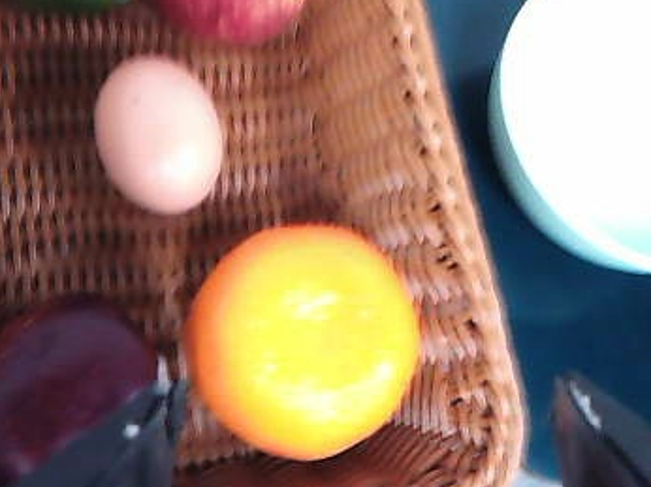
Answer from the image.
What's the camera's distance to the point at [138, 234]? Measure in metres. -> 0.327m
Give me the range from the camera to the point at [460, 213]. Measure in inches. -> 12.1in
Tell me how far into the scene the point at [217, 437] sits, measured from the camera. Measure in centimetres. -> 31.5cm
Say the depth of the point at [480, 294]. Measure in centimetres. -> 29.9cm
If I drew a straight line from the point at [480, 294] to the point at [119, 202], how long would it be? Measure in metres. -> 0.139m
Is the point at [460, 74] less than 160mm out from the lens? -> no
